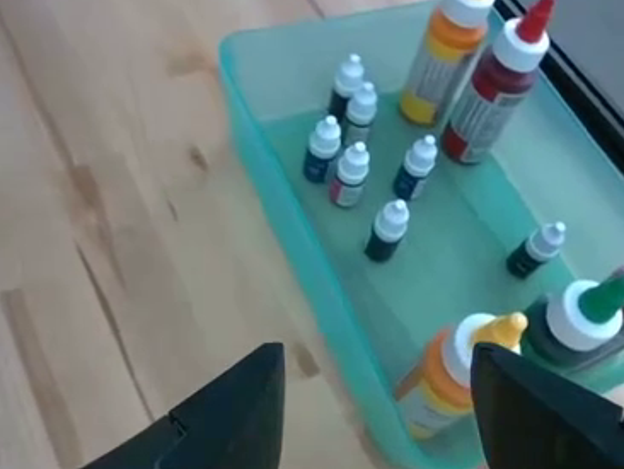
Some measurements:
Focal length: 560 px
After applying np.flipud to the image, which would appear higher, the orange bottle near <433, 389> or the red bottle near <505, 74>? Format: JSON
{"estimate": "the orange bottle"}
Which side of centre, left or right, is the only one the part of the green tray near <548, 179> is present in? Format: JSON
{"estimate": "right"}
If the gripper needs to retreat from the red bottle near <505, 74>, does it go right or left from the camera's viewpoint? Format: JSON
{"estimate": "left"}
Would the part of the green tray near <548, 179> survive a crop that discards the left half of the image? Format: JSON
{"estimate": "yes"}
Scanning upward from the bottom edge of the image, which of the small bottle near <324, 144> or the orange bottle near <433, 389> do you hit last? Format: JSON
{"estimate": "the small bottle"}
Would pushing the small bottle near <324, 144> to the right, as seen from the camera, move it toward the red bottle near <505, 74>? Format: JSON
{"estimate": "yes"}
